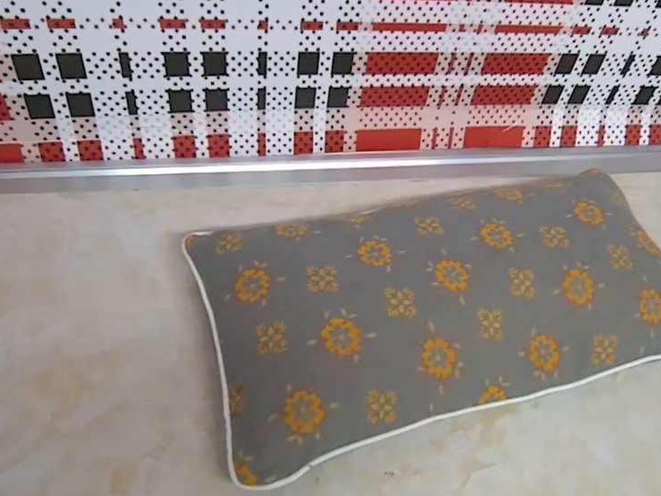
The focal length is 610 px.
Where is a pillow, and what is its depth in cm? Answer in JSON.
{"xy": [414, 312], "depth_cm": 38.5}
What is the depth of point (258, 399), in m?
0.358
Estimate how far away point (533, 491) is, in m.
0.390
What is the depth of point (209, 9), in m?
0.466
